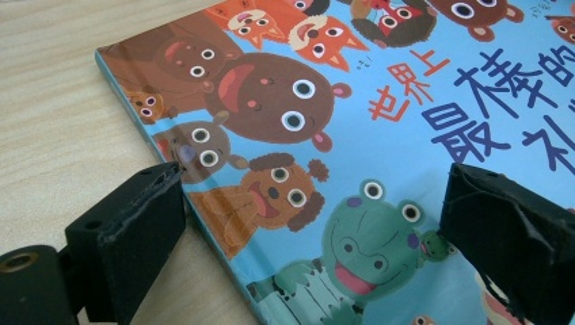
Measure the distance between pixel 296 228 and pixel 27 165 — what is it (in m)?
0.091

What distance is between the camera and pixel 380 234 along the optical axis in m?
0.089

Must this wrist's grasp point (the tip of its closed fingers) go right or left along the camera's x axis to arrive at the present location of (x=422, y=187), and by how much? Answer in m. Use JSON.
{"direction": "right", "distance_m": 0.035}

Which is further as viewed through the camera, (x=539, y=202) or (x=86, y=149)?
(x=86, y=149)

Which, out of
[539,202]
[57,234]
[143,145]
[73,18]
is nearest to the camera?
[539,202]

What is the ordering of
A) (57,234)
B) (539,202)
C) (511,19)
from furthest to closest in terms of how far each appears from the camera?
(511,19) > (57,234) > (539,202)

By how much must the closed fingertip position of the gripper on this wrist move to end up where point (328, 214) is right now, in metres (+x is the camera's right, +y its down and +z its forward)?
(0.003, 0.008, -0.024)

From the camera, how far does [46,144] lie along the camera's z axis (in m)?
0.102

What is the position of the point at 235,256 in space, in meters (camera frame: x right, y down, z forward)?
(-0.014, 0.026, 0.080)

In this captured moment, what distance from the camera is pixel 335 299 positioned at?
0.079 meters

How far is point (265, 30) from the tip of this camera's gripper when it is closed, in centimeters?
6.8

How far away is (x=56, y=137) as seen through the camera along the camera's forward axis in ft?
0.341

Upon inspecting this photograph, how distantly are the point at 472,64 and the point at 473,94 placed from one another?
20 mm

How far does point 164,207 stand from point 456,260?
85 millimetres

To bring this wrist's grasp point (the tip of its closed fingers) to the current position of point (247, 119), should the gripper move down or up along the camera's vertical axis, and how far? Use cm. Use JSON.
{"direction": "up", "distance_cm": 2.2}

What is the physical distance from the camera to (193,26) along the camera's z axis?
122 mm

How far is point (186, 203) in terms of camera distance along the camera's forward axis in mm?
91

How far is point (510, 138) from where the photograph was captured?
0.370ft

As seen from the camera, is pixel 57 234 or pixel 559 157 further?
pixel 559 157

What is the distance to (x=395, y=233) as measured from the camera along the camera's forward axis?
0.089 m

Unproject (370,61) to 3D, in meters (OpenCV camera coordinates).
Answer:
(0.035, -0.043, 0.123)

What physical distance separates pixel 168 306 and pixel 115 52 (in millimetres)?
93

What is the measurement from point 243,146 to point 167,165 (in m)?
0.025

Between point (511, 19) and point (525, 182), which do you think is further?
point (511, 19)

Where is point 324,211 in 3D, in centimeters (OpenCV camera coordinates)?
(1.1, 1.5, 9.0)

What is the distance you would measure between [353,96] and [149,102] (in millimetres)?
74

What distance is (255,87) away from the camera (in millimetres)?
109
